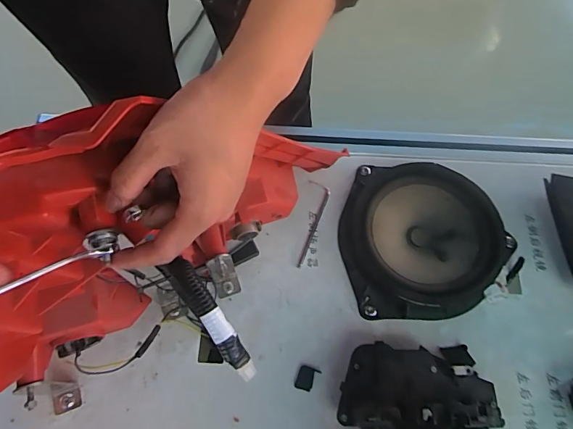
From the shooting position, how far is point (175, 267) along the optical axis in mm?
258

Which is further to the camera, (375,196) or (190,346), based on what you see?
(375,196)

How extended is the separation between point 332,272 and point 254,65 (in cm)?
26.9

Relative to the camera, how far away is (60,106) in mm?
526

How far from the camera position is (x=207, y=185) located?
9.28 inches

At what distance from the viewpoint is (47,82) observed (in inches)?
19.93

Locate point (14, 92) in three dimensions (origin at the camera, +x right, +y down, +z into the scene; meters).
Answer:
(-0.319, -0.143, 0.475)

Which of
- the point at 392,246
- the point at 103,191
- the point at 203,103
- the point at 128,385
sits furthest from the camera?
the point at 392,246

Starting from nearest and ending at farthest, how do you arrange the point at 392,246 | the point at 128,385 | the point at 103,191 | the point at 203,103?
the point at 203,103
the point at 103,191
the point at 128,385
the point at 392,246

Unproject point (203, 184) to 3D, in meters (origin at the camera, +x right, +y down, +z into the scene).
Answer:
(-0.048, -0.017, 0.234)

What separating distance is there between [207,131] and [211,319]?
11.2 cm

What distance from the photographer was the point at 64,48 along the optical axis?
0.412m

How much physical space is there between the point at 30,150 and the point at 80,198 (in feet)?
0.131

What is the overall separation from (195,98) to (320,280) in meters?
0.266

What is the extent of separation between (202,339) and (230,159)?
0.237 meters

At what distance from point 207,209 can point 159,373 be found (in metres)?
0.243

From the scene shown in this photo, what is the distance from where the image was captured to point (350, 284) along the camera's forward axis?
0.439 meters

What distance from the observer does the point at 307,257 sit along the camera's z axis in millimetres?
451

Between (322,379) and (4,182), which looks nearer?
(4,182)

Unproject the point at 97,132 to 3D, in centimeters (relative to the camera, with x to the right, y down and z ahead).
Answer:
(-10.9, -4.7, 23.4)

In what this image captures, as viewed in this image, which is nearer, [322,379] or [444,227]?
[322,379]

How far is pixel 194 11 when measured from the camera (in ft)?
1.736

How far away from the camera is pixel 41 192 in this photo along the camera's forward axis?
9.80 inches
